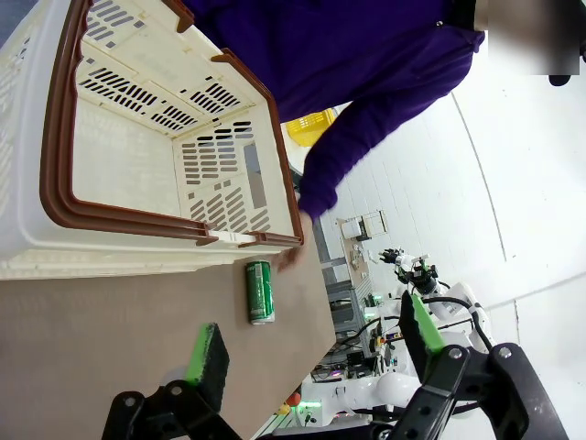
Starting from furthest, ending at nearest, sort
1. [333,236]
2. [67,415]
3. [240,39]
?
1. [333,236]
2. [240,39]
3. [67,415]

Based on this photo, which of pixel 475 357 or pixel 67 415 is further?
pixel 67 415

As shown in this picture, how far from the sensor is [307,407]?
3.413 feet

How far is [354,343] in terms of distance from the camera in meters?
2.860

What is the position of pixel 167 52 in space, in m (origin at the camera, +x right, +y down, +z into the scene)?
(-0.159, -0.220, 0.335)

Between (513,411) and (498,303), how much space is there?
456.8 cm

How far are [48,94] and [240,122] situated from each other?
16.40 inches

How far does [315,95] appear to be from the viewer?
73.8 cm

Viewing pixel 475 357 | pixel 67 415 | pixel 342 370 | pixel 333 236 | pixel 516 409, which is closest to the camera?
pixel 516 409

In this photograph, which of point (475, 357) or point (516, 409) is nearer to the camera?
point (516, 409)

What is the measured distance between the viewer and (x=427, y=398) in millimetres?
80

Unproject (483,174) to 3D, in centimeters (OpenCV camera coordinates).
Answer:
(236.4, -78.0, 374.9)

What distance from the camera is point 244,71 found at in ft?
1.361

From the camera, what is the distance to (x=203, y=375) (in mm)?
105

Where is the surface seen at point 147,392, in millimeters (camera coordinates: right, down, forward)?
(-199, 207, 371)

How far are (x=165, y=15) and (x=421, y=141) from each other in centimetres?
427.5

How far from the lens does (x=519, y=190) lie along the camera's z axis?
356.9cm

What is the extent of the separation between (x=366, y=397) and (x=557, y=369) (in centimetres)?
425.6

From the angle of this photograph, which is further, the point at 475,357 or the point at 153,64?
the point at 153,64

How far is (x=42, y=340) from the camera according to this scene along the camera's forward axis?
0.254m

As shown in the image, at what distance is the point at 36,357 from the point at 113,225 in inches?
8.65

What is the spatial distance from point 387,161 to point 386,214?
0.714 meters

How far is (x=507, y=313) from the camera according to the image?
3.706 meters
